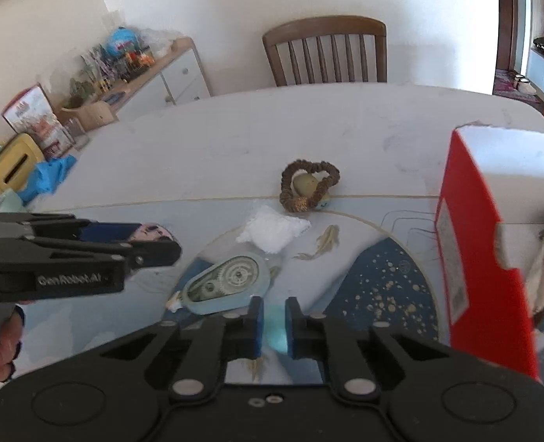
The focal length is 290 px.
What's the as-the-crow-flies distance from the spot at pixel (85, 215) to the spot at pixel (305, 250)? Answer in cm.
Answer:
37.0 centimeters
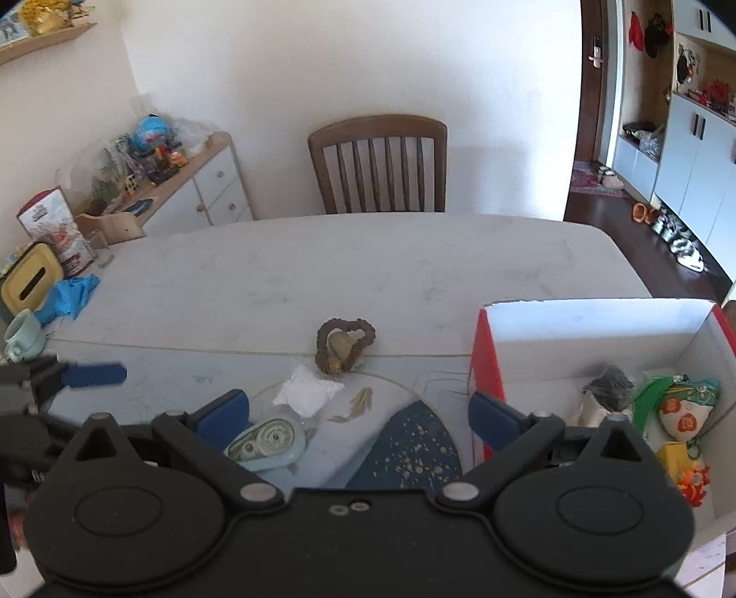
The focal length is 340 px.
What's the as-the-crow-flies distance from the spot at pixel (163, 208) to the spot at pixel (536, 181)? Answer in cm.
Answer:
127.5 centimeters
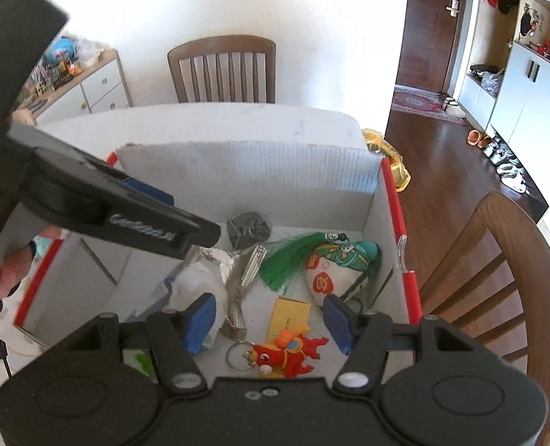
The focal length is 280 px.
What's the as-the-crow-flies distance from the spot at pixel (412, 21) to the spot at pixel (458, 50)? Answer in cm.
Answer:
55.4 centimeters
